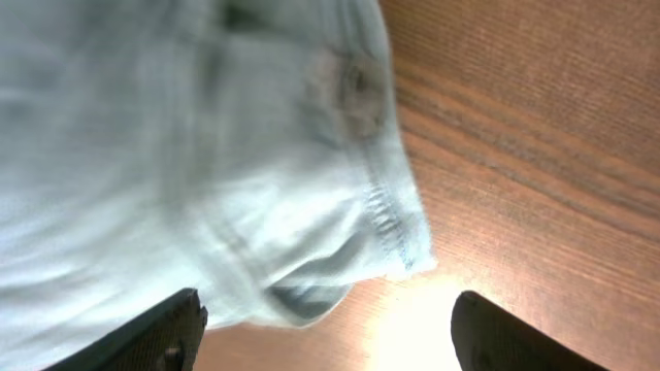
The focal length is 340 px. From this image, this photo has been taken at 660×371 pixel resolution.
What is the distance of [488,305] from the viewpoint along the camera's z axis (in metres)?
0.080

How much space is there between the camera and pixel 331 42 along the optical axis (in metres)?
0.143

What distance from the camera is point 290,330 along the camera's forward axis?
17.5cm

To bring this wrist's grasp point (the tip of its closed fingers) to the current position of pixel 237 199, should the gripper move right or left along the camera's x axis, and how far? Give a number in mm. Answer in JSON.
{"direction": "left", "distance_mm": 42}

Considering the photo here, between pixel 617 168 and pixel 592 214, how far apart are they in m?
0.023

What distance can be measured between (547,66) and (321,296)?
5.80 inches

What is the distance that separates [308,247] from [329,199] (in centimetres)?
2.7

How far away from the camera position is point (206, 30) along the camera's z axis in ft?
0.472

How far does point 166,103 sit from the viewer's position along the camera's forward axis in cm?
15.2

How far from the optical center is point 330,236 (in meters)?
0.160

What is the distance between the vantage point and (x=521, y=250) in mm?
160

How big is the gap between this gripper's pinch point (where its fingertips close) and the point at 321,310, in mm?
82

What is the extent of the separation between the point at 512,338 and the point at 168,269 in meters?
0.157

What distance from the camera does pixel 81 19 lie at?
5.76 inches

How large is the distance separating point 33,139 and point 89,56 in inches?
1.96

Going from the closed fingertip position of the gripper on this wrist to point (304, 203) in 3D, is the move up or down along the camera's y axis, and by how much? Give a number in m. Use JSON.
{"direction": "up", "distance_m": 0.026}

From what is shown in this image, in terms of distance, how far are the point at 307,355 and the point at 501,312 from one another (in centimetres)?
12.9

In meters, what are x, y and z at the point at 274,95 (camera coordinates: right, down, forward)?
(-0.023, -0.040, 0.149)

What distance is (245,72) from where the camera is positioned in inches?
5.80

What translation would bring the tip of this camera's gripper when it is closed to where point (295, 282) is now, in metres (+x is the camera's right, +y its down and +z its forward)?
(-0.016, 0.014, 0.073)

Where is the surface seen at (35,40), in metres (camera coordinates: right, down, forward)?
(-0.131, -0.065, 0.149)

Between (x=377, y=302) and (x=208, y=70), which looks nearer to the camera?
(x=208, y=70)

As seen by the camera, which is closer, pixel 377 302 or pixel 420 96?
pixel 420 96

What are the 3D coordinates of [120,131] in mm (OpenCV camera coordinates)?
(-97, -25, 156)

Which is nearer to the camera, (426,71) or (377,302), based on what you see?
(426,71)
